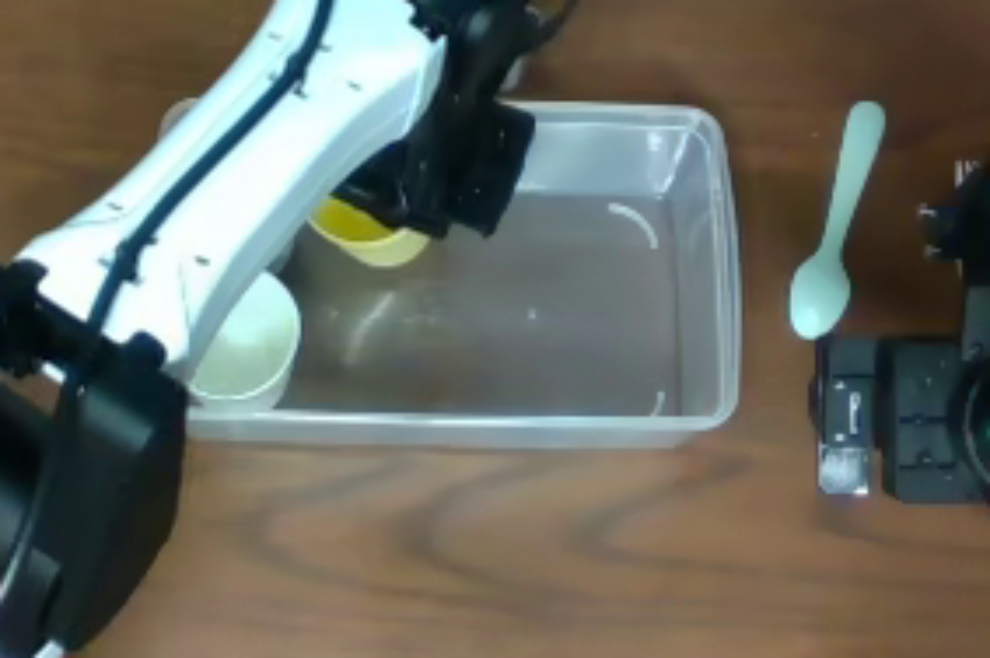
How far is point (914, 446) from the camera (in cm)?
63.4
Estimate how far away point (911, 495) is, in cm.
63.4
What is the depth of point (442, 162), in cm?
72.9
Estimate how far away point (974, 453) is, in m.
0.618
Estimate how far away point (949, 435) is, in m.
0.635
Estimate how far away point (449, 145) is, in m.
0.717
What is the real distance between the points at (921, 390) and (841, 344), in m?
0.036
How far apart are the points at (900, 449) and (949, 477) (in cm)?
2.3
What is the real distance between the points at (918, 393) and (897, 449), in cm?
2.4
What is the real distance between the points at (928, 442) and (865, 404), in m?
0.030
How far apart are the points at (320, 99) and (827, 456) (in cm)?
27.0
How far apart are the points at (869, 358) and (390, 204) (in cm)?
23.3
